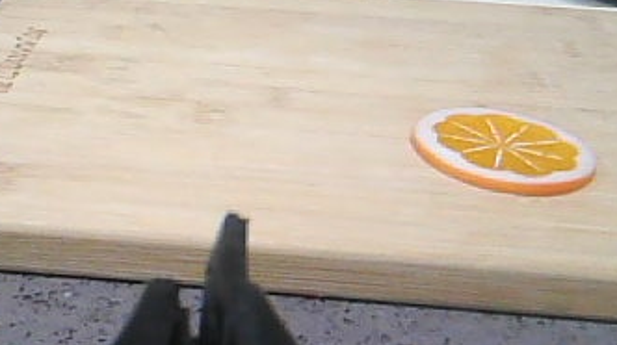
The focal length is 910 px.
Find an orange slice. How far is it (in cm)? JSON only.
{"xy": [493, 149], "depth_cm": 30.0}
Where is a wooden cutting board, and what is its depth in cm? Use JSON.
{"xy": [112, 115], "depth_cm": 31.7}
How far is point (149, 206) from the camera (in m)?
0.265
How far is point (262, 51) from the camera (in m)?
0.381
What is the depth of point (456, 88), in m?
0.355
